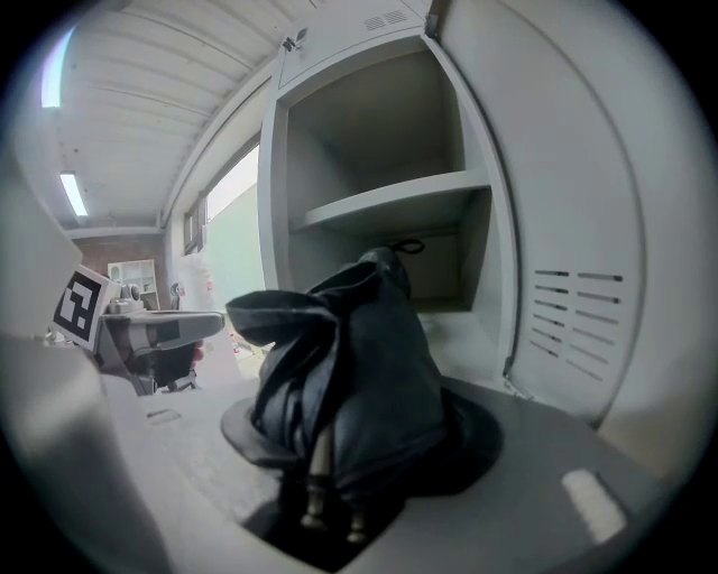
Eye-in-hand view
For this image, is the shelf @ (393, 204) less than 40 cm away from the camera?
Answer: Yes.
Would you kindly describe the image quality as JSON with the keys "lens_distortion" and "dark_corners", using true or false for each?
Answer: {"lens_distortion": true, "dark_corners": true}
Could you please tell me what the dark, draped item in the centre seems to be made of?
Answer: Dark fabric
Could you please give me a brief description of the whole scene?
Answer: This is a wide, curved view of an indoor space with a pale ceiling and a window on the left. A bundled dark item sits in front of an open, light-coloured locker with compartments and a vented door. On the left there is a device bearing a black-and-white square marker.
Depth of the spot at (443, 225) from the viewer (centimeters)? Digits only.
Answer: 42.0
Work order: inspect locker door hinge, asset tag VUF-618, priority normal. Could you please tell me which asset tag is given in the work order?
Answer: VUF-618
